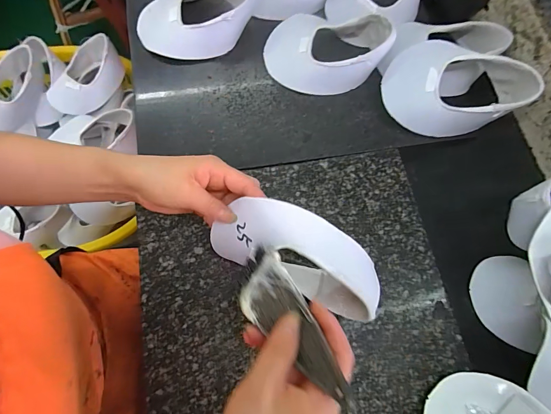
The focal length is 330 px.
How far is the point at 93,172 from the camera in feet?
1.024

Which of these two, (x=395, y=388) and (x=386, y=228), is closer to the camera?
(x=395, y=388)

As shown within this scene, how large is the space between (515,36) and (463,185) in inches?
8.56

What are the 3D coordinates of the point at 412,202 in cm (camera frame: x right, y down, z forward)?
(17.0, -0.5, 42.9)

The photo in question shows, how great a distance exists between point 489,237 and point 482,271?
4.6cm

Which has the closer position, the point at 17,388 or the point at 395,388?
the point at 17,388

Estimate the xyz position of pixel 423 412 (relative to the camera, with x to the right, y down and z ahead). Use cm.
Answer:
(14.9, 21.0, 34.1)

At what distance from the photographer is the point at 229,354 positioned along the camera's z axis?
34.5 cm

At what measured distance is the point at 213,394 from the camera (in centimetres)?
33.1

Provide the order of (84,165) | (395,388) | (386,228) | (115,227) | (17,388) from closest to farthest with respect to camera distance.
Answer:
1. (17,388)
2. (84,165)
3. (395,388)
4. (386,228)
5. (115,227)

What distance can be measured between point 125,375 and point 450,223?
0.449 meters

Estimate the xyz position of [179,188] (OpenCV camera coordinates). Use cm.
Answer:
(-8.9, -1.6, 29.7)

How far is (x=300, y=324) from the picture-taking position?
24.4 cm

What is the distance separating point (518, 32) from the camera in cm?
47.8

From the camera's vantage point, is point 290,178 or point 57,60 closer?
point 290,178

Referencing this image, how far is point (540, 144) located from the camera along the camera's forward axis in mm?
475

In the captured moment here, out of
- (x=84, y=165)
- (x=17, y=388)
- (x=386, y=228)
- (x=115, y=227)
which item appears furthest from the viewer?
(x=115, y=227)

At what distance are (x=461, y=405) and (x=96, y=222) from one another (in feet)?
2.081

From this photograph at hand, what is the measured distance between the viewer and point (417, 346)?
1.211 ft

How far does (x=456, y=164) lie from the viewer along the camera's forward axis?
0.463m

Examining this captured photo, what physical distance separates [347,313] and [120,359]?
28.2cm

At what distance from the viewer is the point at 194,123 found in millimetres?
444

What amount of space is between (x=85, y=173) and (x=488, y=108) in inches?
18.43
